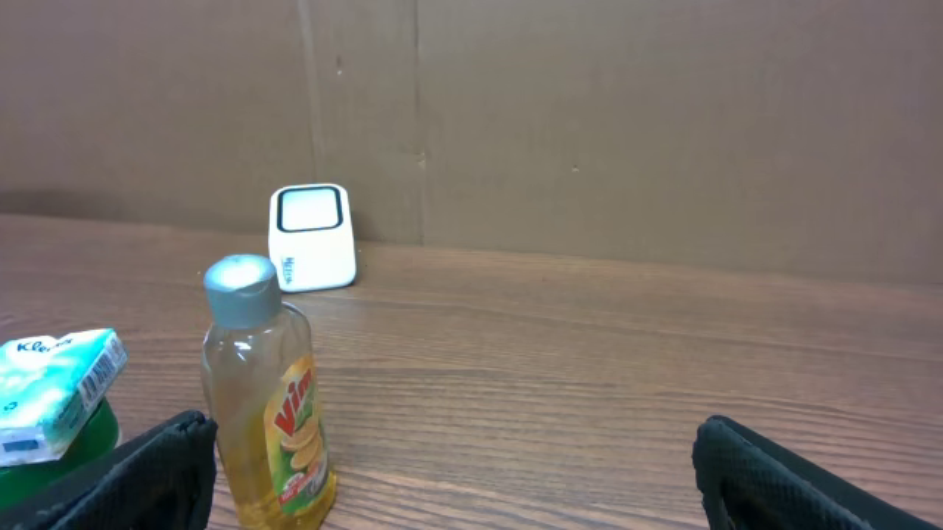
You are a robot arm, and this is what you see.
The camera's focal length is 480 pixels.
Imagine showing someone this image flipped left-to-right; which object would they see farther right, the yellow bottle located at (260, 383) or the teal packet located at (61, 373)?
the teal packet
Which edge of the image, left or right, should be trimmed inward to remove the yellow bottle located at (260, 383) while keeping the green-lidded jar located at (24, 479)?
right
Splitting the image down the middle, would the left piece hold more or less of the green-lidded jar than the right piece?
more
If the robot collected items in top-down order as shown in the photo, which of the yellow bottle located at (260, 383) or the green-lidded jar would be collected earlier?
the yellow bottle
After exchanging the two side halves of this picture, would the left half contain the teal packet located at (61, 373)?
no
